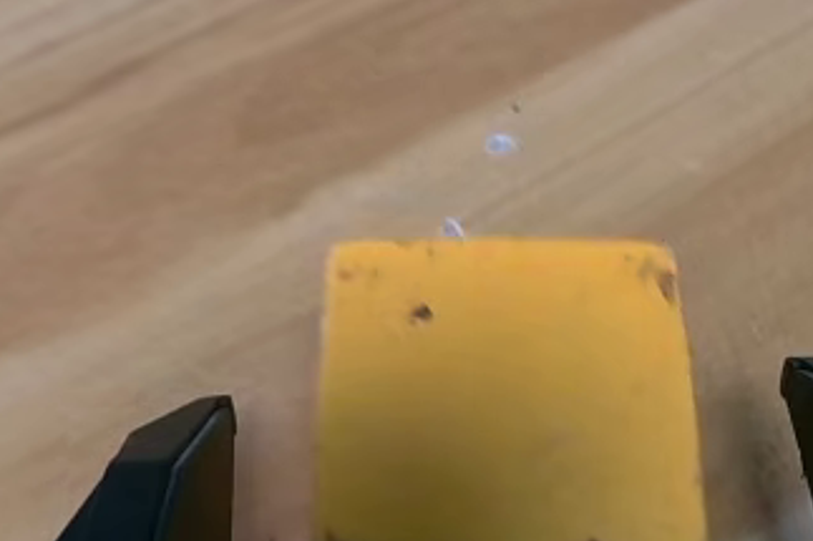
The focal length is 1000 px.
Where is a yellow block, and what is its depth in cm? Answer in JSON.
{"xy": [509, 481], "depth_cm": 10.6}
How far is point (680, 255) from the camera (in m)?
0.16
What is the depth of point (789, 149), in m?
0.17
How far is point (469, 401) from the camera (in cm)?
10.9
